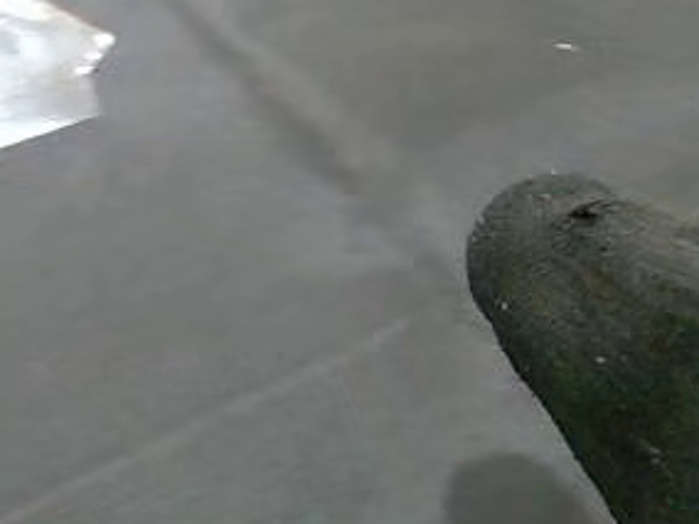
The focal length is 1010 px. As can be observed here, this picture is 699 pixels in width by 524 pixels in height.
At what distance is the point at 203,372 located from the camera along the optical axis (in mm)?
159

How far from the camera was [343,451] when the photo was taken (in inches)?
6.00

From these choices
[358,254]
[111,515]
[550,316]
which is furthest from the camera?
[358,254]

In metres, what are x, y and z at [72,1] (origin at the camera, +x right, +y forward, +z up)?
(-0.066, 0.231, 0.063)

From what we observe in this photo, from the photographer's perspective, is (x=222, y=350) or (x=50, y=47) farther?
(x=50, y=47)

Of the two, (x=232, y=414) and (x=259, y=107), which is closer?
(x=232, y=414)

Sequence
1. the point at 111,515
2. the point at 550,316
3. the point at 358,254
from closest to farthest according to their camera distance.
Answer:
the point at 550,316 < the point at 111,515 < the point at 358,254

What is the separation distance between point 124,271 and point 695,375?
0.116 metres

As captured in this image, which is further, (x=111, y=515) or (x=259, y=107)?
(x=259, y=107)

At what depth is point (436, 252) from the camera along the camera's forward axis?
181mm

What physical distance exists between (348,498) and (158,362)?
37 mm

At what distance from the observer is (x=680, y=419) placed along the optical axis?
0.255 ft

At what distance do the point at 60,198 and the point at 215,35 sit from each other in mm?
60

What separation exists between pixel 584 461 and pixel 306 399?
0.229ft

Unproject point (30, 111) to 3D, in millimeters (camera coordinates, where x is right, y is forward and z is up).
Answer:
(-66, 201, 31)

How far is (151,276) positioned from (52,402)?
29 millimetres

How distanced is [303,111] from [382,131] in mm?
17

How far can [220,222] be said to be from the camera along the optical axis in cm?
18.3

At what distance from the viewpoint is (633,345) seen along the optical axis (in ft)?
0.270

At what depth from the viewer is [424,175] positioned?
7.64 inches

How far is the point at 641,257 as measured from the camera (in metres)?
0.083

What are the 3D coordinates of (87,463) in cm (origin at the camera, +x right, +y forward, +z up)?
(-3.9, 14.7, -3.0)

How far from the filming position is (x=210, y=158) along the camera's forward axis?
194 millimetres
